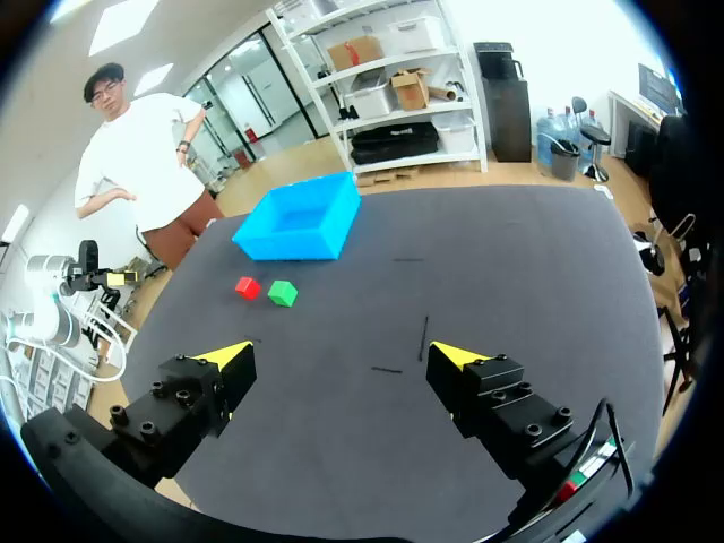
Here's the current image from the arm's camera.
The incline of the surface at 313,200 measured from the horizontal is 85°.
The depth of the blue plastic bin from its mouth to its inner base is 7.2 centimetres.
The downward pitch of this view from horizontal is 47°.
